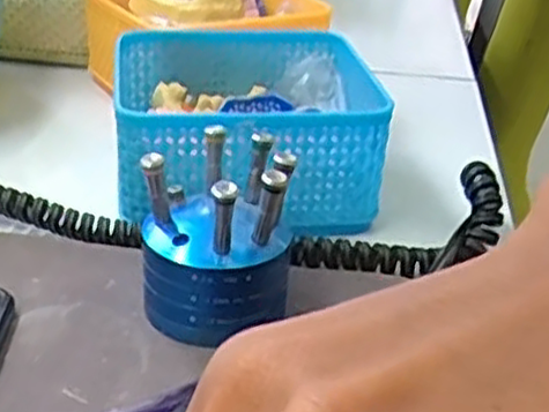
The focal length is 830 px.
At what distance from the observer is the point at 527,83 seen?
0.938 meters

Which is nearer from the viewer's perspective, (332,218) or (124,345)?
(124,345)

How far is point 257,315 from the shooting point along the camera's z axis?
1.031ft

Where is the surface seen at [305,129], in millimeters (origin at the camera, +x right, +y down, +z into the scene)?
(14, -34, 378)

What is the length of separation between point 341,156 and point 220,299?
0.111 meters

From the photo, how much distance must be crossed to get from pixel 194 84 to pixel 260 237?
0.196 metres

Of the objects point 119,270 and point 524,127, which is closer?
point 119,270

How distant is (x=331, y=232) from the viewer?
408mm

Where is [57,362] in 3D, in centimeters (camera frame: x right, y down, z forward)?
(-8.2, 5.9, 30.6)

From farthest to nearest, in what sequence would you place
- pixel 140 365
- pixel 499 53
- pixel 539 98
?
1. pixel 539 98
2. pixel 499 53
3. pixel 140 365

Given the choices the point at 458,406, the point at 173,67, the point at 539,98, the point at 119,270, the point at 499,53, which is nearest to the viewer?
the point at 458,406

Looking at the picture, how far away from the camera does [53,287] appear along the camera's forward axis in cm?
34.9

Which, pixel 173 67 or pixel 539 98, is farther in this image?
pixel 539 98

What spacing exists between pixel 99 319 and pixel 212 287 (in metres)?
0.056

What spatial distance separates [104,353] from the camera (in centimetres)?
31.2

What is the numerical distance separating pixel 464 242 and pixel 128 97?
8.39 inches

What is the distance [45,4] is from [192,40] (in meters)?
0.165

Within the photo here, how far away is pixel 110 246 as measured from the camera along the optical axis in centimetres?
37.3

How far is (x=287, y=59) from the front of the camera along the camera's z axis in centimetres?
49.0

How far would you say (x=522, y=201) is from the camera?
3.501ft

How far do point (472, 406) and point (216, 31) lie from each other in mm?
405

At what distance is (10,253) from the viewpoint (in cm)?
36.8

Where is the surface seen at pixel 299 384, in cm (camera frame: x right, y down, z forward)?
(0.3, 2.2, 10.2)
